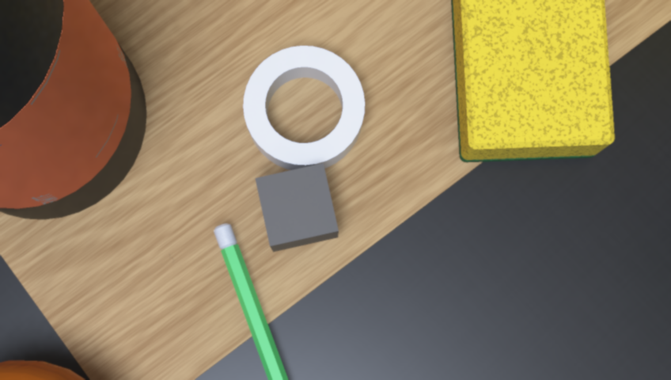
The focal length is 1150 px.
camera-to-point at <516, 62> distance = 18.1 inches
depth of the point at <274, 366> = 18.5 inches
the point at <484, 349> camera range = 18.9 inches
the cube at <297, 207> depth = 18.0 inches
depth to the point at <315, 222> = 18.0 inches
